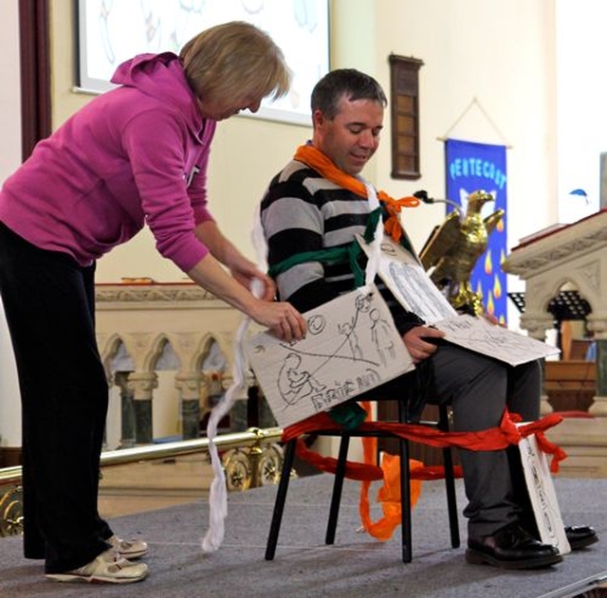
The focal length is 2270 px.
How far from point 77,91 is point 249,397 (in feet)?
6.66

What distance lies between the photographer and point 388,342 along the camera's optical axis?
4.82m

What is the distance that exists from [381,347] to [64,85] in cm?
796

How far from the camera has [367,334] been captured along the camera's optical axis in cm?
485

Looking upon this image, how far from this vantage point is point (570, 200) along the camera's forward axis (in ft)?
66.4

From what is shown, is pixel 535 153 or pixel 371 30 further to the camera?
pixel 535 153

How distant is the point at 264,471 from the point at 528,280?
52.8 inches

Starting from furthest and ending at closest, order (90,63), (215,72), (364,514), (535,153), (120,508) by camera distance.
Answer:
(535,153) → (90,63) → (120,508) → (364,514) → (215,72)

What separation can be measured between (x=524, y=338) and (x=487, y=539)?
1.82ft

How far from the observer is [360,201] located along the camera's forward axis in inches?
203

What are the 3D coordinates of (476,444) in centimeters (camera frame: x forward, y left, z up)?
(483, -37, -31)

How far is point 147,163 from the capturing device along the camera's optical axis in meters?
4.42

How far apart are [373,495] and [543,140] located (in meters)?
13.2

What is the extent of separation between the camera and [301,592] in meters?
4.56

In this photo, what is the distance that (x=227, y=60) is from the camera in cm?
449

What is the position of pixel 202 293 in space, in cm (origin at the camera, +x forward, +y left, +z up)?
(1015, 45, 3)

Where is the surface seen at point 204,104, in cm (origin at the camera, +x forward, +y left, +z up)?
(462, 20, 40)

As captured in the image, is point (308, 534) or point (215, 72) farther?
point (308, 534)

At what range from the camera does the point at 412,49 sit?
17030 mm

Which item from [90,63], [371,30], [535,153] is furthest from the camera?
[535,153]

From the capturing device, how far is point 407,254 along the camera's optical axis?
5304 mm

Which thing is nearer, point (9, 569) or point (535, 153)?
point (9, 569)

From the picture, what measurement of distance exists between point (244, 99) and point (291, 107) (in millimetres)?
10742
